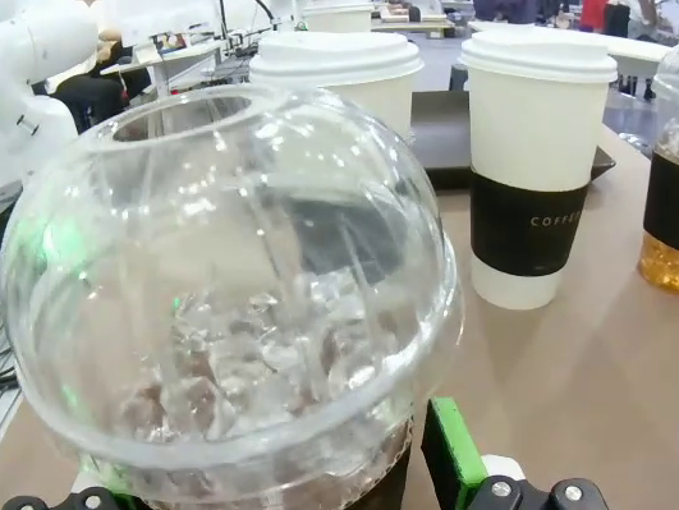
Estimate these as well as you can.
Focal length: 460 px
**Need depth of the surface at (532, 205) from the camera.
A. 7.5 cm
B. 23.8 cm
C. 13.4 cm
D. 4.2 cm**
B

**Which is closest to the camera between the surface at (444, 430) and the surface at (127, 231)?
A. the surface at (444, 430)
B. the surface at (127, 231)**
B

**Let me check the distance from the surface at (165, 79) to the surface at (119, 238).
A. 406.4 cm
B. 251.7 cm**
B

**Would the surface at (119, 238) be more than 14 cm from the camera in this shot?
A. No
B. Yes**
A

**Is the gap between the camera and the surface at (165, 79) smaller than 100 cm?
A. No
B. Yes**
A

